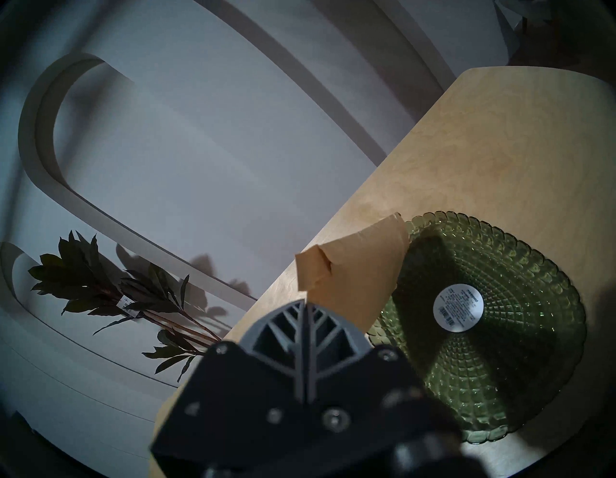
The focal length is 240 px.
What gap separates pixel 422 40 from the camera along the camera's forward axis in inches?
49.28

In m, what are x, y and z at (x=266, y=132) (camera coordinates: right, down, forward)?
(-0.206, -0.573, 1.246)

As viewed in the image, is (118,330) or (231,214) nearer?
(231,214)

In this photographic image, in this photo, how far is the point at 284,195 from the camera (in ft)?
5.14

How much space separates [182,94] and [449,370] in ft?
4.68

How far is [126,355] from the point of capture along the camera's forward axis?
1786 mm

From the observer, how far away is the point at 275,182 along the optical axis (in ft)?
4.50

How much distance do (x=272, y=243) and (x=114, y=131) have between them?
121.2 cm

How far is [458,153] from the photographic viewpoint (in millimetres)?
290

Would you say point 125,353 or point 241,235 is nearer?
point 241,235

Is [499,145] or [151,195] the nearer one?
[499,145]

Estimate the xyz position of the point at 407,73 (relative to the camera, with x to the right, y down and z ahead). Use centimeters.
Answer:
(70.7, -112.6, 144.8)

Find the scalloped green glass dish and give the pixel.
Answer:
(550, 266)

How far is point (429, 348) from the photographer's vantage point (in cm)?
19.3

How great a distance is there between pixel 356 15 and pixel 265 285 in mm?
1965

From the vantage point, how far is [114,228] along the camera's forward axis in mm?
1309

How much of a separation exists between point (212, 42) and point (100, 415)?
120.26 inches

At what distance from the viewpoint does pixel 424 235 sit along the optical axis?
252 millimetres
